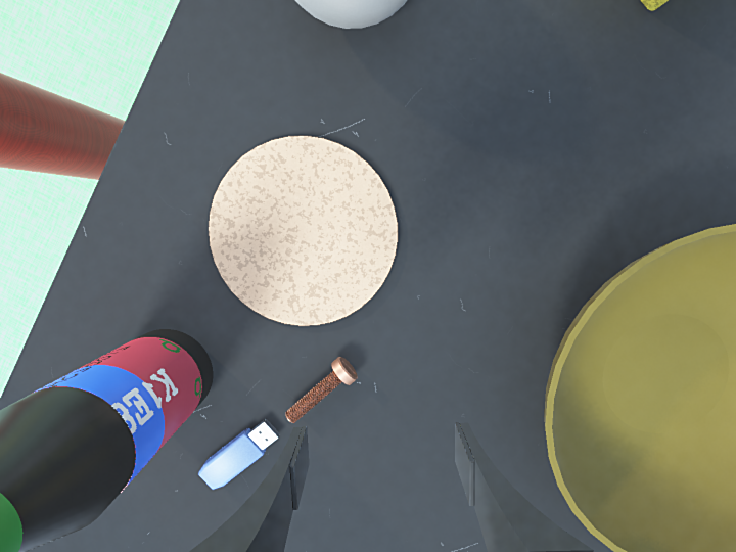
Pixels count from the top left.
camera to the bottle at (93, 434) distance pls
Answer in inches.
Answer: 5.3 inches from the camera.
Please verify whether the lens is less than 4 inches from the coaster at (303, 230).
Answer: no
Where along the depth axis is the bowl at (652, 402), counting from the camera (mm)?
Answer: About 221 millimeters.
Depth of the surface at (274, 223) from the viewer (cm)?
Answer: That's 20.7 centimeters.
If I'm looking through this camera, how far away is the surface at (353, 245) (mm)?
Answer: Looks like 209 millimeters.
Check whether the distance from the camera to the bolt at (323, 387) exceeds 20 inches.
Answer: no
